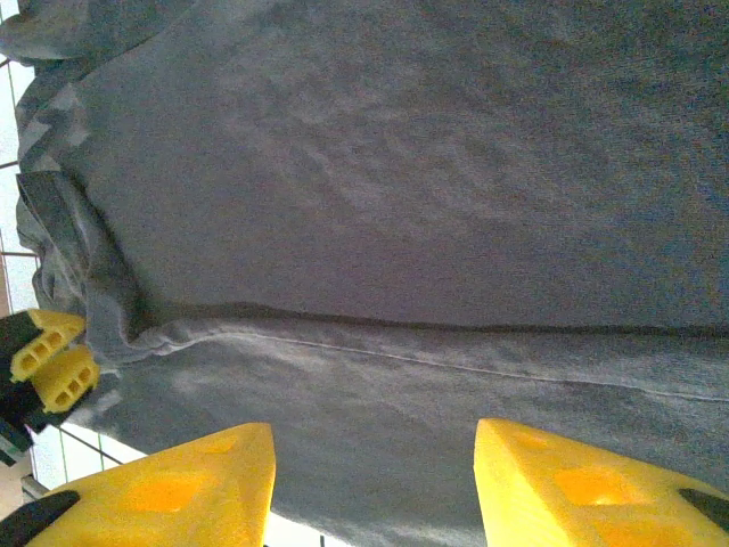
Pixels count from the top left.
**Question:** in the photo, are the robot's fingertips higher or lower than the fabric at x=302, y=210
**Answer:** lower

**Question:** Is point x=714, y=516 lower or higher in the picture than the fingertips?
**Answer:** lower

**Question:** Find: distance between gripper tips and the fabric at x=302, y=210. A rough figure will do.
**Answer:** 7 in

